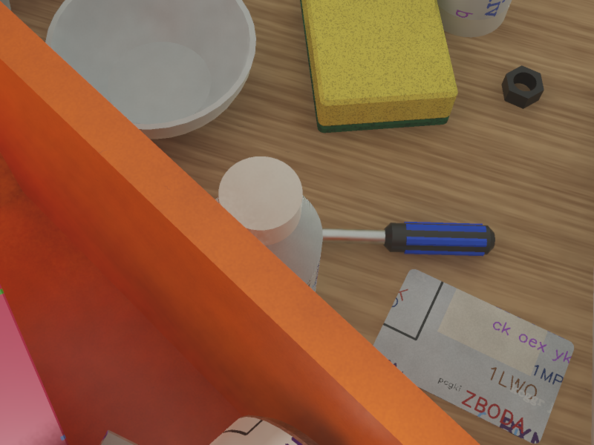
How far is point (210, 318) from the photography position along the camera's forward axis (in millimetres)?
271

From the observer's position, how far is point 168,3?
448 millimetres

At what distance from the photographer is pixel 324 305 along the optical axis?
21.3cm

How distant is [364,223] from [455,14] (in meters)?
0.136

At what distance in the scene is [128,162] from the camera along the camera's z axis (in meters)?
0.230

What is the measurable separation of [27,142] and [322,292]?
0.523ft

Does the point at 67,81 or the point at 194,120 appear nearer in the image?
the point at 67,81

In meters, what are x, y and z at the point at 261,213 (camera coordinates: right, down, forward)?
(-0.012, -0.003, 0.286)

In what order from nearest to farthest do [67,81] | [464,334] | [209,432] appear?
1. [67,81]
2. [209,432]
3. [464,334]

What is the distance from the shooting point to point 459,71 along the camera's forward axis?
458 mm

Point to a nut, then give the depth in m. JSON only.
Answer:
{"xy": [526, 79], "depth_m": 0.451}

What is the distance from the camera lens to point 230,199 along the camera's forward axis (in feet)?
0.945

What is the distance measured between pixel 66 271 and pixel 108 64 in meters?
0.122

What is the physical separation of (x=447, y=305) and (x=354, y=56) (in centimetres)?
13.7

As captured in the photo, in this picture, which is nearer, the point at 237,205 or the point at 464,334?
the point at 237,205

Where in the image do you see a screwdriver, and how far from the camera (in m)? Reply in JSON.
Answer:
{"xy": [421, 238], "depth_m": 0.395}

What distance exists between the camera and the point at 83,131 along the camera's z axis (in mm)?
234

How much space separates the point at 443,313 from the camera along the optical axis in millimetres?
393

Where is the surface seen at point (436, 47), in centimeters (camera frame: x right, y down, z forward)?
(7.4, -9.3, 42.9)
